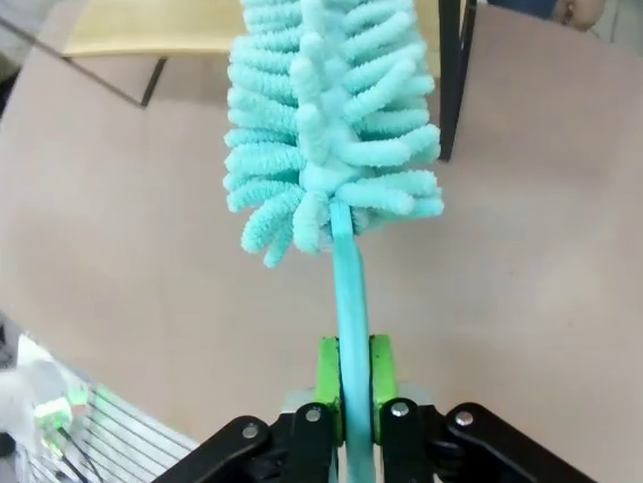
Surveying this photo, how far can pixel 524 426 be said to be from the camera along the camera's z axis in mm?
336

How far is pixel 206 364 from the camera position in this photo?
0.429 meters

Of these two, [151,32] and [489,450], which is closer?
[489,450]

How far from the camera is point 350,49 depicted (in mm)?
141

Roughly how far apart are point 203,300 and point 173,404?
0.132 meters

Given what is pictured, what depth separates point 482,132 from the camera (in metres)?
0.380

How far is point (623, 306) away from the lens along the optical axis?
323 mm

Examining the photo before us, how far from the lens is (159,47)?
0.978ft

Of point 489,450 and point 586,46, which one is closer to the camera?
point 489,450

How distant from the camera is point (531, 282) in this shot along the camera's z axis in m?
0.353

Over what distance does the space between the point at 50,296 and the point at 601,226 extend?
0.691 meters

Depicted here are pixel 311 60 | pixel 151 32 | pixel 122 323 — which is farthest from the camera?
pixel 122 323

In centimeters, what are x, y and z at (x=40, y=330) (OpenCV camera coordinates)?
(-41.7, 13.0, 50.7)

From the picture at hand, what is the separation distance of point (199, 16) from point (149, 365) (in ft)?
1.252

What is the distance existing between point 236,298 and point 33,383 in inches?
19.67

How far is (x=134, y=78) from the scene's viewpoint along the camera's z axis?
1.652 ft

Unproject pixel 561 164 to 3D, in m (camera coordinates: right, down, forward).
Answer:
(0.236, -0.077, 0.356)

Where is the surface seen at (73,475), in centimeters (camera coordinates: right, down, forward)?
(-48.4, 46.0, 61.6)

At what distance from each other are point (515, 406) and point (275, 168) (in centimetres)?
33.2

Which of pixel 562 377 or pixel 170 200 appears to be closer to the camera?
pixel 562 377

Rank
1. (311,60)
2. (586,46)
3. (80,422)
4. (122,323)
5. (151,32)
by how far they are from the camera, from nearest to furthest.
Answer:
(311,60), (151,32), (586,46), (122,323), (80,422)

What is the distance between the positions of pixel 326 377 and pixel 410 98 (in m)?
0.103

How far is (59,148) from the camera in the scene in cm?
53.2
